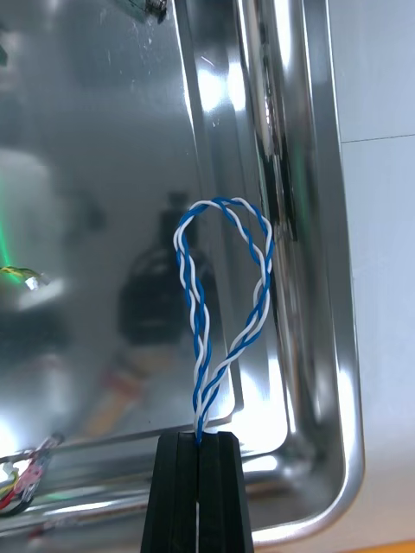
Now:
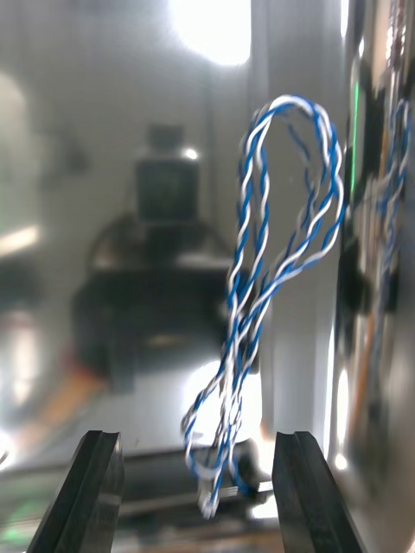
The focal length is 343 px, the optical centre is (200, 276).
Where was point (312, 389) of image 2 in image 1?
[267, 382]
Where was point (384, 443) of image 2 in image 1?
[319, 416]
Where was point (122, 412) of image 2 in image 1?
[136, 405]
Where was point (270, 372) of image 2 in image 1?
[236, 371]
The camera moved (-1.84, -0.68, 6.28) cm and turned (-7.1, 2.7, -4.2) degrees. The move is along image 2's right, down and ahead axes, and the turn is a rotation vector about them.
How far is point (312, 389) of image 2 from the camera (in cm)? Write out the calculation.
Match in image 1: (267, 382)
Lens distortion: small
Without the rotation = (267, 382) rotated by (7.1, -2.7, 4.2) degrees = (242, 340)
Shift in x = 242 - 312 = -70 px
Pixels from centre = 242 - 200 = 42 px
Depth = (focal length · move right - pixels from centre · move ahead) / shift = (343 · (-1.84) - 42 · 6.28) / (-70) = (-631.12 - 263.76) / (-70) = -894.88 / (-70) = 12.8 cm
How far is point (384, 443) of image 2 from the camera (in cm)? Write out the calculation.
Match in image 1: (319, 416)
Lens distortion: small
Without the rotation = (319, 416) rotated by (7.1, -2.7, 4.2) degrees = (288, 374)
Shift in x = 288 - 384 = -96 px
Pixels from centre = 288 - 200 = 88 px
Depth = (focal length · move right - pixels from centre · move ahead) / shift = (343 · (-1.84) - 88 · 6.28) / (-96) = (-631.12 - 552.64) / (-96) = -1183.76 / (-96) = 12.3 cm
